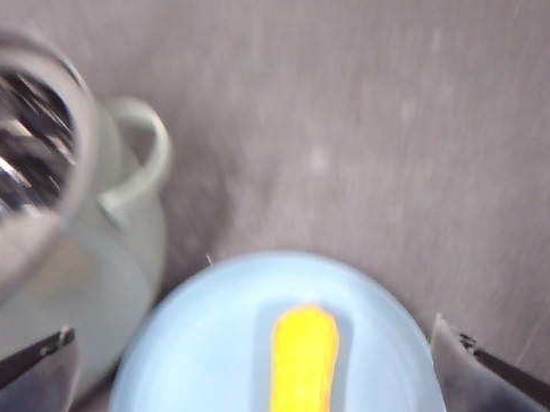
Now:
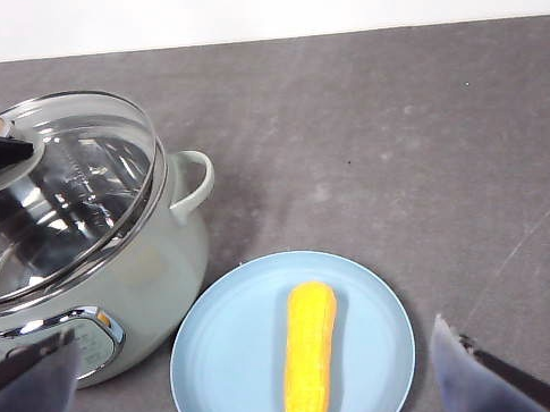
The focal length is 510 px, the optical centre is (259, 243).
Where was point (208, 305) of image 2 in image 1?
[161, 329]
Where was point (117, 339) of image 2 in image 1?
hidden
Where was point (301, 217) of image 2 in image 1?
[291, 194]
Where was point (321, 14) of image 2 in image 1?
out of view
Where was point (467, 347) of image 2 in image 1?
on the gripper
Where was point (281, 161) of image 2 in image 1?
[266, 107]
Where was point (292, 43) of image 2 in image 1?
out of view
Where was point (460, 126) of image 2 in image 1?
[509, 71]
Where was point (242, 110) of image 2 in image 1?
[214, 25]
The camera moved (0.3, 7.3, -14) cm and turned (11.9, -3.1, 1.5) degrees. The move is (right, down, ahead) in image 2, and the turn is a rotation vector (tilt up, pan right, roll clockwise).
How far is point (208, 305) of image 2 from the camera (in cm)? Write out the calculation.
Same point in image 1: (161, 329)
Lens distortion: small
Without the rotation = (161, 329) rotated by (-11.9, 3.1, -1.5) degrees = (188, 445)
Disparity in y = 445 - 305 = 140 px
Pixels from centre = 445 - 243 = 202 px
Depth = (focal length * move down - pixels from centre * move ahead) / disparity = (510 * 7.3 - 202 * (-14)) / 140 = (3723 - (-2828)) / 140 = 6551 / 140 = 46.8 cm
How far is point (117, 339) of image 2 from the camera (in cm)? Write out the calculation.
Same point in image 1: hidden, so can't triangulate
Depth by eye ~ 40.2 cm
